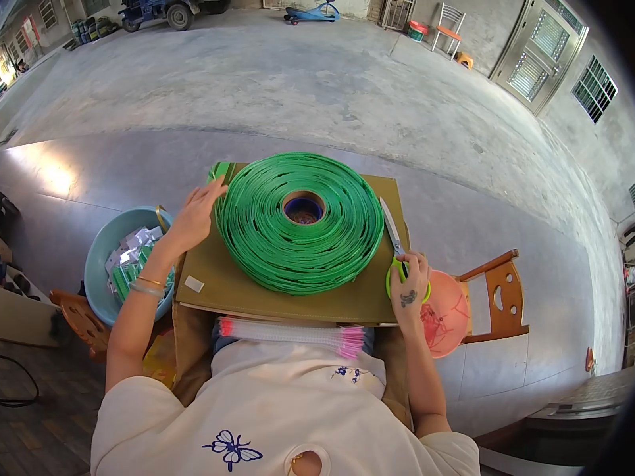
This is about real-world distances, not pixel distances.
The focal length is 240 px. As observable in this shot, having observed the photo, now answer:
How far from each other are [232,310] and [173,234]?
0.171m

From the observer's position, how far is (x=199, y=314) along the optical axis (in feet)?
1.590

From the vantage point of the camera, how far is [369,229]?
0.444m

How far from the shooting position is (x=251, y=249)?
0.397m

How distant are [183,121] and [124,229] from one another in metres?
1.012

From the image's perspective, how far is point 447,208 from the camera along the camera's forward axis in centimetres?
121.7

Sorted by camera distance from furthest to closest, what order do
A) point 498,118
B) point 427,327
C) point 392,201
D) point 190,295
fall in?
point 498,118, point 427,327, point 392,201, point 190,295

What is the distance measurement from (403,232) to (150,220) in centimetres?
70.4

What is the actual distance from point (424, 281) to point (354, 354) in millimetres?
175

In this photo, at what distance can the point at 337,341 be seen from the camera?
387 mm

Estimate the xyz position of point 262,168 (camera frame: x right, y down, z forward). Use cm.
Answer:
(-11.3, -14.6, 48.4)

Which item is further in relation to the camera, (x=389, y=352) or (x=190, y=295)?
(x=389, y=352)

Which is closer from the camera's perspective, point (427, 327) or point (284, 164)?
point (284, 164)

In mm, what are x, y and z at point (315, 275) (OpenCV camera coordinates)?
(-3, 59, 390)

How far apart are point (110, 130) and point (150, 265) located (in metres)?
1.735

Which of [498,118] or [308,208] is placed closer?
[308,208]

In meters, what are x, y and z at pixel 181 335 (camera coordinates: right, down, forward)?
(-0.248, 0.184, 0.374)

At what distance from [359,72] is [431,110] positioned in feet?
2.190

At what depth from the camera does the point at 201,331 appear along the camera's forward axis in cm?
43.6

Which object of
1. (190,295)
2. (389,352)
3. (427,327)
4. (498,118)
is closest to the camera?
(190,295)

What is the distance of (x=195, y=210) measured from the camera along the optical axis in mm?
351

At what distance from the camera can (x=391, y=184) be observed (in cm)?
57.9

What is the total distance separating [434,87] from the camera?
5.896 ft
